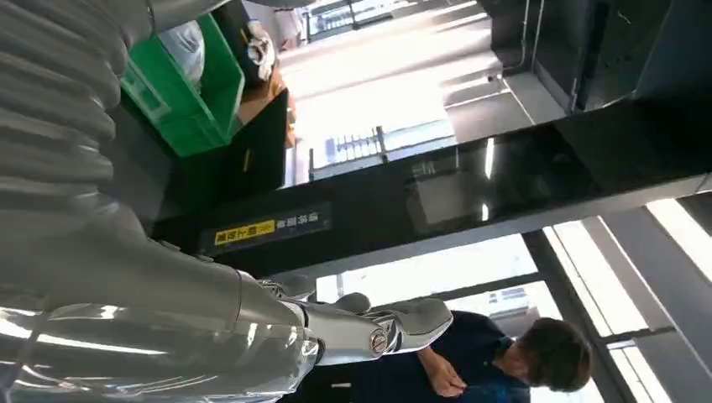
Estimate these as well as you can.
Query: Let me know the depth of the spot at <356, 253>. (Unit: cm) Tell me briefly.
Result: From where the picture was taken, the spot at <356, 253> is about 41.7 cm away.
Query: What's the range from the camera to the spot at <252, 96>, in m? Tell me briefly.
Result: The spot at <252, 96> is at a depth of 1.007 m.
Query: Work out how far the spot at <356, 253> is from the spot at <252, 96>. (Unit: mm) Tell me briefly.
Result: The distance of the spot at <356, 253> from the spot at <252, 96> is about 746 mm.
